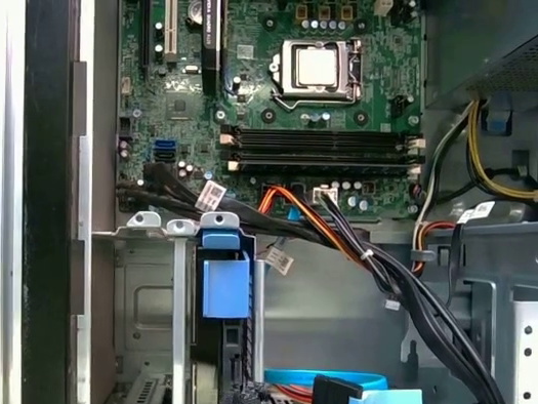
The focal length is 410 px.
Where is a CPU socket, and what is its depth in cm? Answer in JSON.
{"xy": [313, 71], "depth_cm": 32.2}
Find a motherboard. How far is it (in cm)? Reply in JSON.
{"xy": [249, 94], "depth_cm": 32.6}
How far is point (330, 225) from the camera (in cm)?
28.7
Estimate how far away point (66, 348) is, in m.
0.17
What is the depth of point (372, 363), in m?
0.35
